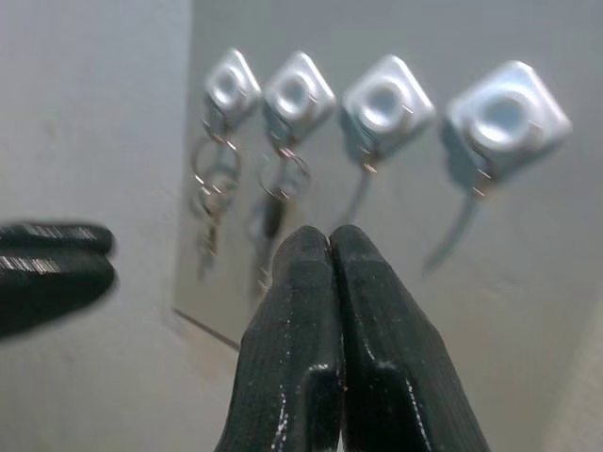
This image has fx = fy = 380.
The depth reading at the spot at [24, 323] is 13.0 centimetres.
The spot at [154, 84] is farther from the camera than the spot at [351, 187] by 9.7 centimetres.
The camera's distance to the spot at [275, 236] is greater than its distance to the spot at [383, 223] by 4.9 centimetres.
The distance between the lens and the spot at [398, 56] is 21.4 centimetres.
